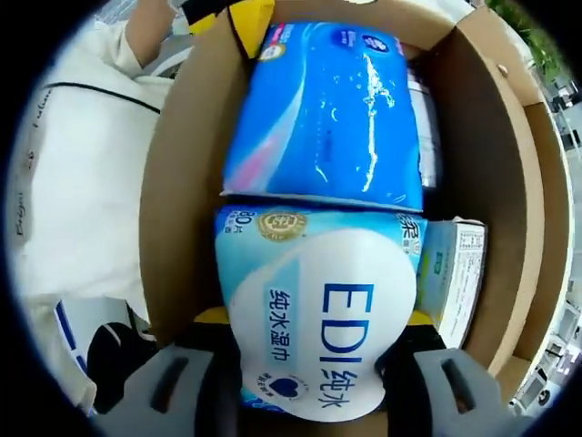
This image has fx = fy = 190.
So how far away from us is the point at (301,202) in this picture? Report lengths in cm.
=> 8.2 cm.
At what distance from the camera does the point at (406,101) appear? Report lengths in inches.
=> 3.1 in.
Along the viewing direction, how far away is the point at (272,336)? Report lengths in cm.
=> 6.8 cm.
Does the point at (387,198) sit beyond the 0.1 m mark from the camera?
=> No.
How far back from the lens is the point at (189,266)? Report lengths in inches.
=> 3.0 in.
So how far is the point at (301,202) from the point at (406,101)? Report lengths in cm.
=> 8.1 cm.
